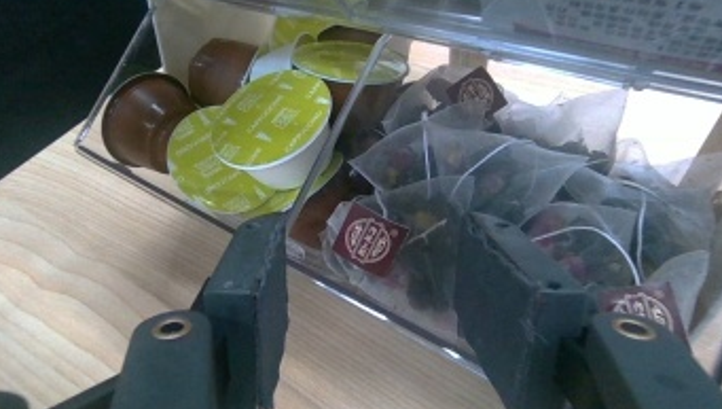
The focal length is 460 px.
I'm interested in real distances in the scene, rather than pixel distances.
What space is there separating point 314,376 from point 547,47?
16.2cm

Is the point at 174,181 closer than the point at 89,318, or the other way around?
the point at 174,181

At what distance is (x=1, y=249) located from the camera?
0.928 feet

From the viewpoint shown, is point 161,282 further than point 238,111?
Yes

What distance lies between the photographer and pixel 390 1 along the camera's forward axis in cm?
16.1

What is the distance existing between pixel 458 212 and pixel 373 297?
0.05 m

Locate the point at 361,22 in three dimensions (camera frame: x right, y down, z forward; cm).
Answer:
(0.0, -6.5, 16.7)

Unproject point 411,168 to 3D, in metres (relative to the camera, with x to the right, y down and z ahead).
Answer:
(0.020, -0.014, 0.183)

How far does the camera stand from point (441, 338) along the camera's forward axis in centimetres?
13.7

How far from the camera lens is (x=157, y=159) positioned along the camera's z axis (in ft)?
0.70

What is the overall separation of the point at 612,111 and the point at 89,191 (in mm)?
314

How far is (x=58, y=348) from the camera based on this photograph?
0.23 metres

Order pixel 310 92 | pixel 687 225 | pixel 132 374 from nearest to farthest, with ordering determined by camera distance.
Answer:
pixel 132 374
pixel 687 225
pixel 310 92

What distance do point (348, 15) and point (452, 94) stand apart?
5.5 centimetres

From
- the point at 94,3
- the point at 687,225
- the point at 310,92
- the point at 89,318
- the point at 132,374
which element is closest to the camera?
the point at 132,374

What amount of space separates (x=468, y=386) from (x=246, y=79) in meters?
0.18

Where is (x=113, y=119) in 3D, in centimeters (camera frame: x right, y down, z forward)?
(-11.9, -4.1, 21.6)

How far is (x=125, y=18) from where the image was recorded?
1006mm

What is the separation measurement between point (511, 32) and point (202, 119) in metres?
0.14

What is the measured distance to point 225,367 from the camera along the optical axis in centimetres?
7.3

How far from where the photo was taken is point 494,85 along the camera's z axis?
19.9 centimetres

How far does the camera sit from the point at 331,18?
0.17 metres

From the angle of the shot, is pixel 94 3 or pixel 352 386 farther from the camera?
pixel 94 3
